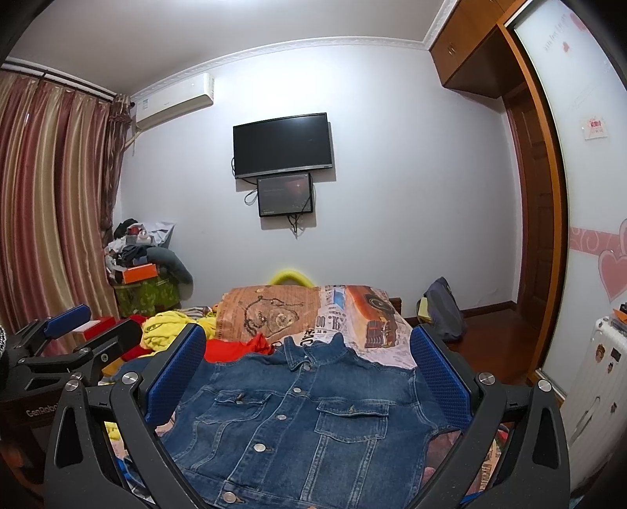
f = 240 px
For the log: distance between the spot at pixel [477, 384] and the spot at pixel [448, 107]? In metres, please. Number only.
2.21
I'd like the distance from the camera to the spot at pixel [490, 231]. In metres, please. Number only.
1.60
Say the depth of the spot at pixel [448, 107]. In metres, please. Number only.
1.45
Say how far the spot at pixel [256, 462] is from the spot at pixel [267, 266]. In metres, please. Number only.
1.61
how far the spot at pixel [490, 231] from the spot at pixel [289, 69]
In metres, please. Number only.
2.14
